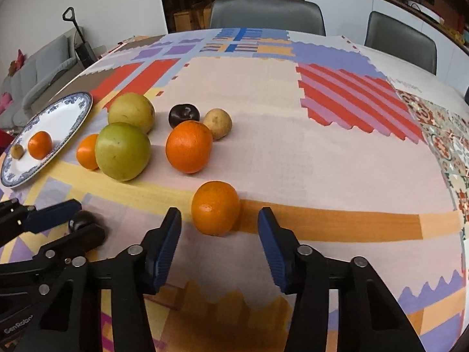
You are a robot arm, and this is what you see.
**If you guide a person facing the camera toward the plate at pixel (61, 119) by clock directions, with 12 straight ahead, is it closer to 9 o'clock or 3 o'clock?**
3 o'clock

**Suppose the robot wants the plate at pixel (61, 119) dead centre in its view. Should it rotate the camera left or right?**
left

